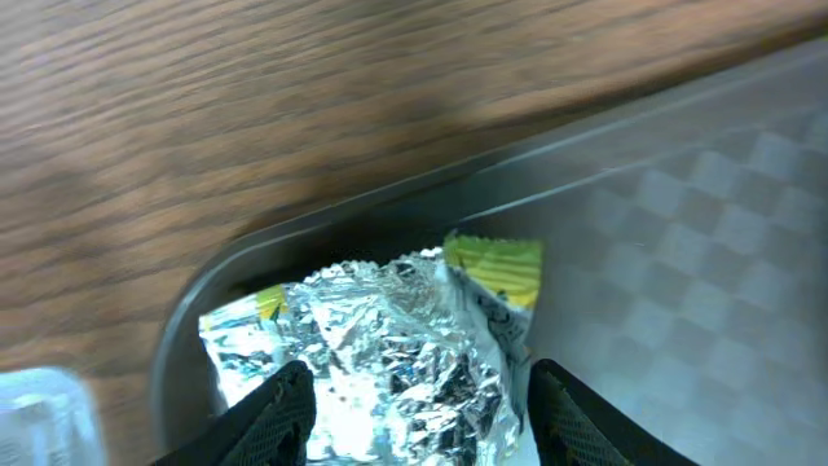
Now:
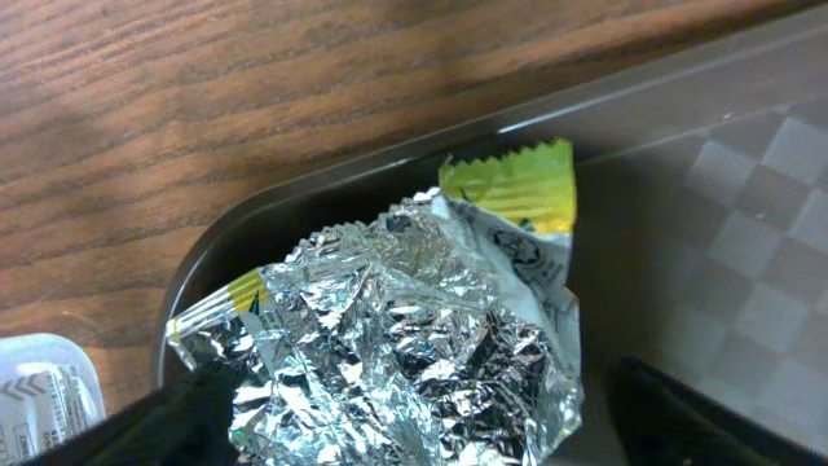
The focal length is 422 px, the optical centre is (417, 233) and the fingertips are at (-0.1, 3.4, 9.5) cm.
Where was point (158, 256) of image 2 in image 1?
[150, 293]
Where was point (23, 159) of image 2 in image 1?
[22, 212]
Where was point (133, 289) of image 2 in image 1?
[126, 324]
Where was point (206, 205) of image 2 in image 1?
[194, 247]
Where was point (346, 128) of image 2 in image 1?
[314, 181]
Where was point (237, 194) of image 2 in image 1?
[223, 238]
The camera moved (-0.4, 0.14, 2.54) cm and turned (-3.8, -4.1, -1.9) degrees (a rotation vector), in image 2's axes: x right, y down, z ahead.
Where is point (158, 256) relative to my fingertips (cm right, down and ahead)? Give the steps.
Match in image 1: (150, 293)
Lens distortion: small
Corrected for the turn = (150, 293) rotated by (3.8, 4.1, 1.9) degrees = (191, 255)
Parallax in x = 191 − 158 = 33 px
Pixels from centre = 191 − 417 = -226 px
Depth = (focal length × move right − pixels from centre × move ahead) / parallax = (422 × (-0.4) − (-226) × 2.54) / 33 = (-168.8 − (-574.04)) / 33 = 405.24 / 33 = 12.3 cm
Right of the camera = (x − centre x) × depth / focal length = (158 − 417) × 12.3 / 422 = -7.5 cm
Down from the camera = (y − centre y) × depth / focal length = (256 − 233) × 12.3 / 422 = 0.7 cm
Offset = (right, down, depth) − fingertips = (-7.5, 0.7, 12.3) − (-0.1, 3.4, 9.5) = (-7.4, -2.7, 2.8) cm
Would the fingertips close on that exact spot? no
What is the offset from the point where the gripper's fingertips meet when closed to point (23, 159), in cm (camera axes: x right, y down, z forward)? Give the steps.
Match in image 1: (22, 212)
Lens distortion: small
Corrected for the turn = (22, 212) rotated by (3.8, 4.1, 1.9) degrees = (74, 174)
Parallax in x = 74 − 23 = 51 px
Pixels from centre = 74 − 417 = -343 px
Depth = (focal length × move right − pixels from centre × move ahead) / parallax = (422 × (-0.4) − (-343) × 2.54) / 51 = (-168.8 − (-871.22)) / 51 = 702.42 / 51 = 13.8 cm
Right of the camera ≈ -13.1 cm
Down from the camera ≈ -2.5 cm
Offset = (right, down, depth) − fingertips = (-13.1, -2.5, 13.8) − (-0.1, 3.4, 9.5) = (-13.0, -5.9, 4.3) cm
Would the fingertips close on that exact spot? no
